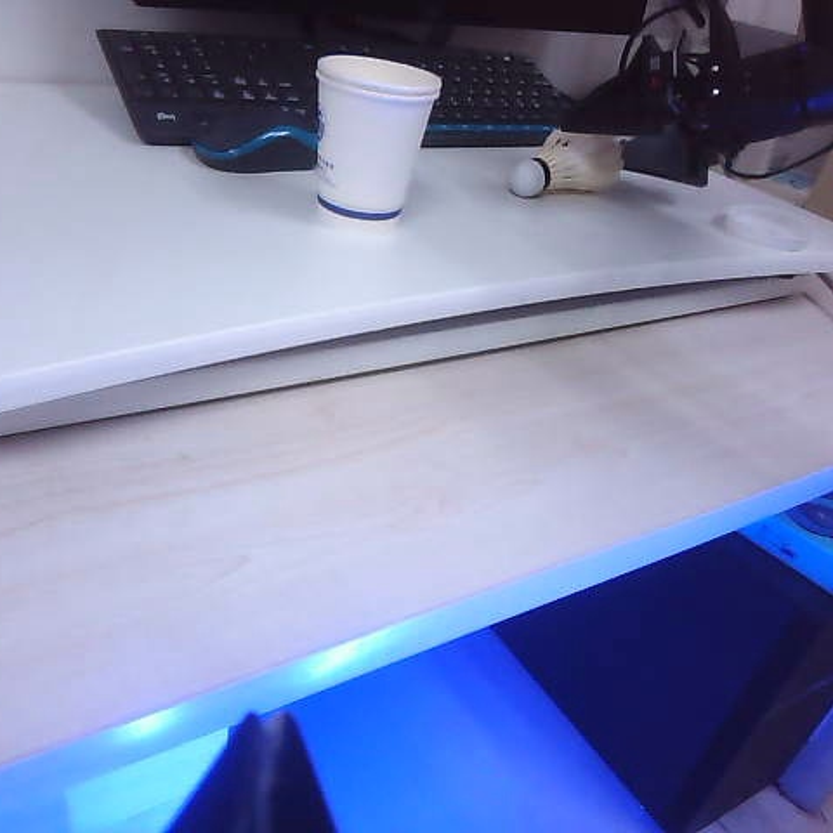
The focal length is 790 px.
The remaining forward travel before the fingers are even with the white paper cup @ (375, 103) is 41.4 cm.
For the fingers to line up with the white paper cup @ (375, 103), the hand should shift 2.0 cm to the right.
